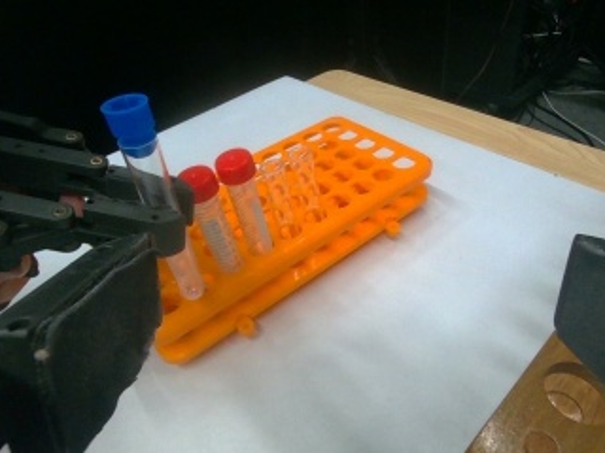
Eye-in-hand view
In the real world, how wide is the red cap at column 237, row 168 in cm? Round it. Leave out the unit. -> 2
